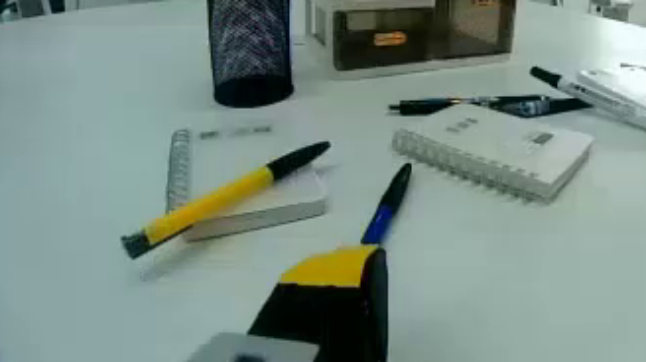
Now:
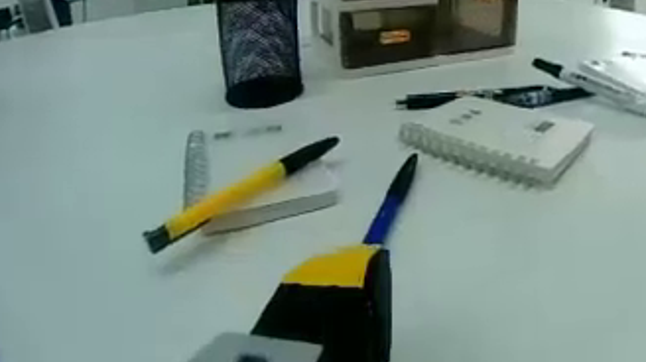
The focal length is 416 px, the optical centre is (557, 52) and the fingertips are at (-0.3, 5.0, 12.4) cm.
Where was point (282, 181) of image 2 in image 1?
[269, 187]
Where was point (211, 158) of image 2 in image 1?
[196, 158]
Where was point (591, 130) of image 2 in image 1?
[591, 143]
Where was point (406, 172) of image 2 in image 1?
[400, 181]
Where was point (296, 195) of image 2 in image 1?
[283, 203]
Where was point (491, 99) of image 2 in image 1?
[487, 107]
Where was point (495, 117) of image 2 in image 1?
[492, 126]
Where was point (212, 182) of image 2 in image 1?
[195, 185]
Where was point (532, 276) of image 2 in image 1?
[533, 294]
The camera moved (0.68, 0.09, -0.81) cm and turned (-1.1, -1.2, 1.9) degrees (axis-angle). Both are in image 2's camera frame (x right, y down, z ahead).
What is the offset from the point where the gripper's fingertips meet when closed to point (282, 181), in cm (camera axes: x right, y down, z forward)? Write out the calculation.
In image 1: (269, 187)
Lens distortion: too large to triangulate
Depth by eye ≈ 18.3 cm
Right of the camera ≈ -15.1 cm
Down from the camera ≈ 7.1 cm
From the fingertips = (right, down, depth) - fingertips = (-15.1, 7.1, 18.3) - (-0.3, 5.0, 12.4) = (-14.8, 2.1, 5.9) cm
Between the fingers? no
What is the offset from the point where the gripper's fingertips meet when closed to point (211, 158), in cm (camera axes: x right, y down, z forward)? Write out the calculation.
In image 1: (196, 158)
Lens distortion: too large to triangulate
Depth by eye ≈ 18.2 cm
Right of the camera ≈ -21.2 cm
Down from the camera ≈ 6.5 cm
From the fingertips = (right, down, depth) - fingertips = (-21.2, 6.5, 18.2) - (-0.3, 5.0, 12.4) = (-20.9, 1.5, 5.8) cm
Between the fingers? no
